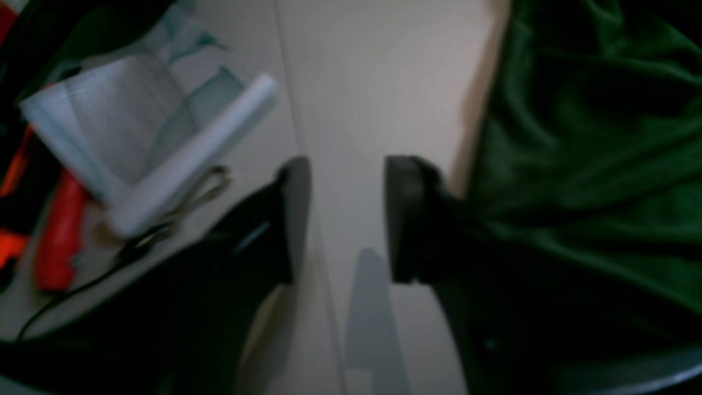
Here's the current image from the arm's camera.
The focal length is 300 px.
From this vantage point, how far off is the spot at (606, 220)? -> ~4.8 in
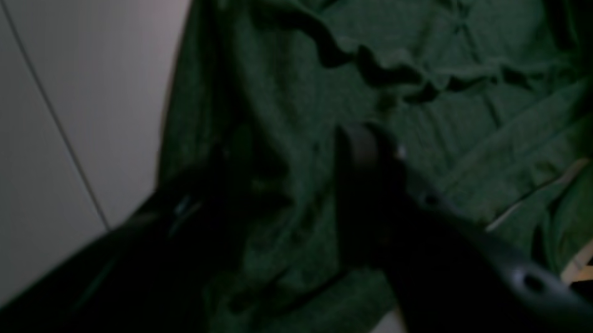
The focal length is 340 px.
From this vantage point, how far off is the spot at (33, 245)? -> ~5.3 in
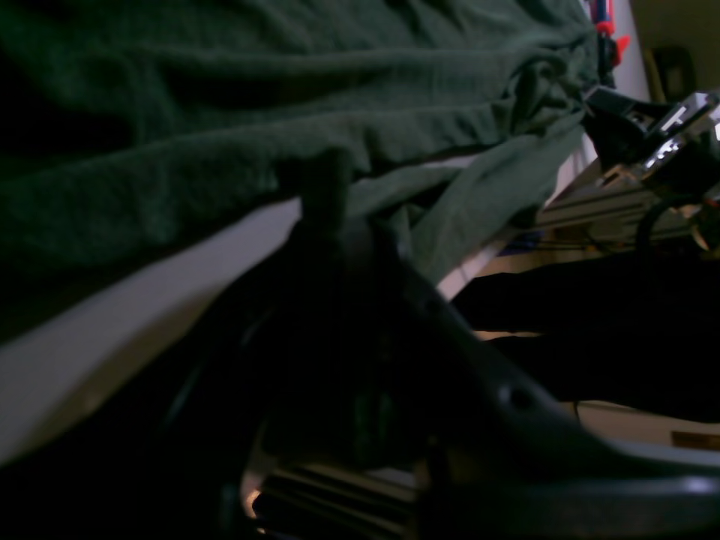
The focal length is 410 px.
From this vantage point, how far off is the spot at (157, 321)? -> ~4.4 in
